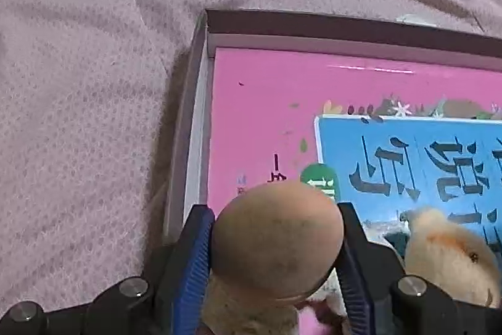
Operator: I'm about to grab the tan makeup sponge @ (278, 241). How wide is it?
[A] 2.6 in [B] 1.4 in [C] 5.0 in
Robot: [B]
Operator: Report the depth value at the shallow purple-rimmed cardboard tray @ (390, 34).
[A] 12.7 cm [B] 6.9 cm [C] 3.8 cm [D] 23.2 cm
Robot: [D]
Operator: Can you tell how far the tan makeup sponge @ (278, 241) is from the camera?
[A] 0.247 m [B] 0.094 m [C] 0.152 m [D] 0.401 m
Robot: [B]
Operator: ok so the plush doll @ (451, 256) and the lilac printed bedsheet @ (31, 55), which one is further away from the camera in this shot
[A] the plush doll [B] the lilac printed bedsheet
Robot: [B]
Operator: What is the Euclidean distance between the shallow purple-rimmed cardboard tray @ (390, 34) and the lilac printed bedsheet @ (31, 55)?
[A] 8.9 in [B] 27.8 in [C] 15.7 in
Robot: [A]
